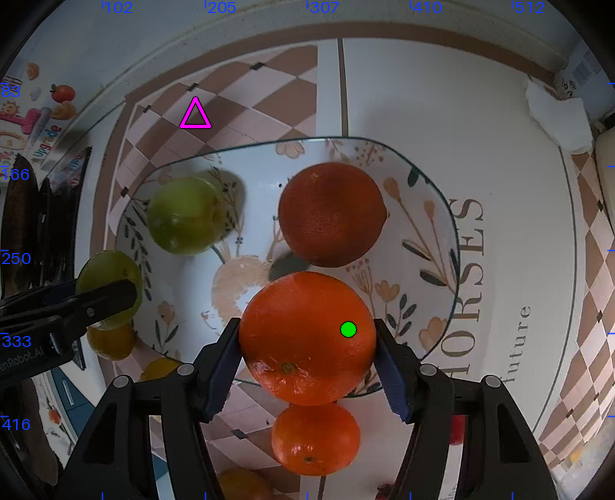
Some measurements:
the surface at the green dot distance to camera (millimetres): 84
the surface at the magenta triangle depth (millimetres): 191
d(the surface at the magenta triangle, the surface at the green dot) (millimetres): 246
